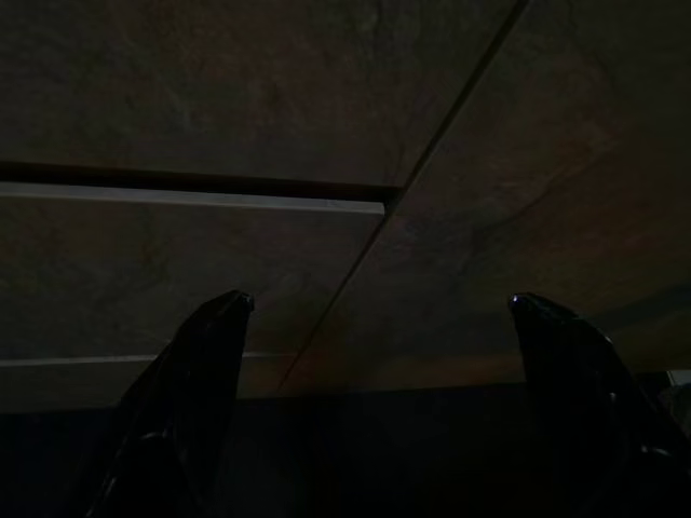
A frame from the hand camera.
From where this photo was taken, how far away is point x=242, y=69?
Somewhere near 13.5 cm.

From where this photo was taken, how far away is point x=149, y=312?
Somewhere near 30.0 cm.

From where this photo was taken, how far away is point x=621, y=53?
Somewhere near 14.4 cm.

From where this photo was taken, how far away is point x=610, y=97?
Somewhere near 16.2 cm.

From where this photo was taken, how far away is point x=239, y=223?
Somewhere near 21.2 cm.

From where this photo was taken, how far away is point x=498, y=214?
Somewhere near 23.2 cm.

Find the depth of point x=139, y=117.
About 14.7 cm from the camera.

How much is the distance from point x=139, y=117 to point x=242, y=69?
I get 4.1 cm.

